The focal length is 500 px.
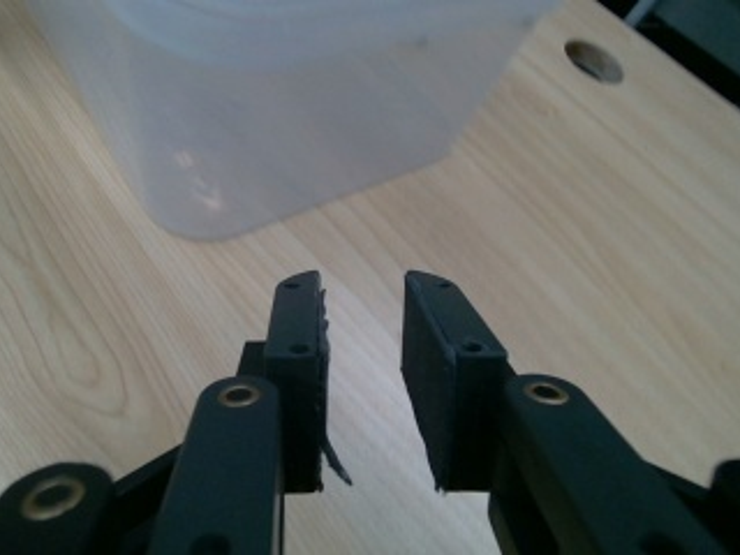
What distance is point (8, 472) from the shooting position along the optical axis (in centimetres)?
13.9

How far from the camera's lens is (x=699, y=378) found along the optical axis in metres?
0.254

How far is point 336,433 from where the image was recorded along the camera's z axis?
0.181 meters

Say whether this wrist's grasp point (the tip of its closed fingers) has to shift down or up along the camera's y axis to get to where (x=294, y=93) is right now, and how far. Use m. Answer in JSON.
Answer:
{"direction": "up", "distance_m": 0.068}

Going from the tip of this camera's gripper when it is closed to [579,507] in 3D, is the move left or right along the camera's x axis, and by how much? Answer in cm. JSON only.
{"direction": "right", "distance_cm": 2.3}

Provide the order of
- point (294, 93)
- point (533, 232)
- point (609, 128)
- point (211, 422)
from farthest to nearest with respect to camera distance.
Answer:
point (609, 128) > point (533, 232) > point (294, 93) > point (211, 422)

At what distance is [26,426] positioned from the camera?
5.79 inches

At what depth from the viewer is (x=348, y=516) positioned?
16.8 cm

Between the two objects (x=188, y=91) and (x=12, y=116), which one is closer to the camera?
(x=188, y=91)

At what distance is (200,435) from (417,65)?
0.578ft

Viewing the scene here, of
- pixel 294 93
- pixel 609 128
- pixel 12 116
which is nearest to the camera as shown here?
pixel 294 93

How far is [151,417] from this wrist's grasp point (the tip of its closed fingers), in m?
0.096

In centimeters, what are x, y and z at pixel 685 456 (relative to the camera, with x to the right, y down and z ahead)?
(13.4, 7.7, 22.7)

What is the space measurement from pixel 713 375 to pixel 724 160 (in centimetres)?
18.8

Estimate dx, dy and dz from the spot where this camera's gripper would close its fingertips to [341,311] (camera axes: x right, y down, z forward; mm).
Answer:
(-10, 7, 95)

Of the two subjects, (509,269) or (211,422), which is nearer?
(211,422)

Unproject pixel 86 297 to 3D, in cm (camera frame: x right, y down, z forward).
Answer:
(-10.3, 0.7, 17.4)

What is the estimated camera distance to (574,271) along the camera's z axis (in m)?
0.264

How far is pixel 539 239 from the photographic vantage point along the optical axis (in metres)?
0.267

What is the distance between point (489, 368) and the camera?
0.251ft

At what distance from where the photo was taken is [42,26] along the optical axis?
229 mm

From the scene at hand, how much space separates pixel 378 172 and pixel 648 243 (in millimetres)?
163

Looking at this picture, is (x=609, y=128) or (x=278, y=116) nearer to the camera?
(x=278, y=116)

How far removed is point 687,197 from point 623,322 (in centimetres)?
12.8

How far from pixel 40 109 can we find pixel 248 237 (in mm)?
110

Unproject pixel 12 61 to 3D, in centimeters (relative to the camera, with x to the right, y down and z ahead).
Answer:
(-16.6, -10.1, 21.7)

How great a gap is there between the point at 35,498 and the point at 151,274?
146 mm
